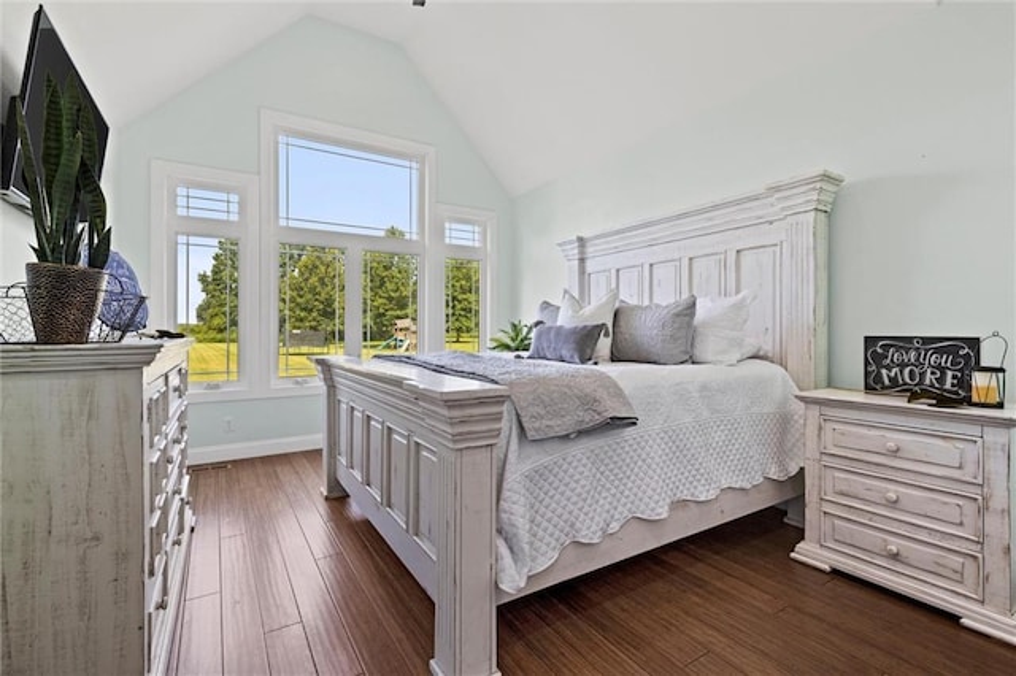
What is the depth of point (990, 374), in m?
1.802
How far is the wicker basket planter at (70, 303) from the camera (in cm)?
106.1
